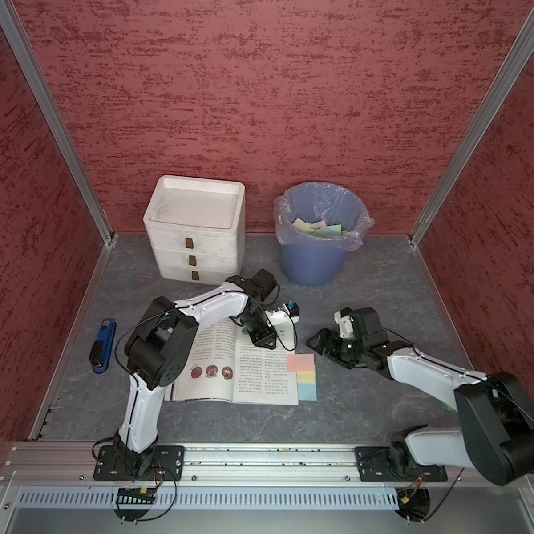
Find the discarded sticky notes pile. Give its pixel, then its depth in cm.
(319, 227), 106.1 cm
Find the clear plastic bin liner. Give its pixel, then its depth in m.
(312, 213), 1.063 m
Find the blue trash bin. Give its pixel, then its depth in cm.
(313, 260), 98.3 cm
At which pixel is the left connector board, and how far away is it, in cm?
(124, 495), 73.6 cm
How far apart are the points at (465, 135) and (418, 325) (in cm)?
58.1
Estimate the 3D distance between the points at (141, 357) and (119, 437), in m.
0.234
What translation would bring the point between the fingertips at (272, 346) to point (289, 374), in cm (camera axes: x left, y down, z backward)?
-4.3, 7.1, 2.3
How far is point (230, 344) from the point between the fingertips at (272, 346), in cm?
11.9
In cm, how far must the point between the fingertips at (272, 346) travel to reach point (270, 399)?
13.8
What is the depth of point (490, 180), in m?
0.896
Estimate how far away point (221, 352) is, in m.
0.884
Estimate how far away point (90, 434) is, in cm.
79.6
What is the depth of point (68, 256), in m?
1.007
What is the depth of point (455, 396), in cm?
47.0
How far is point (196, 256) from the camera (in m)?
0.985
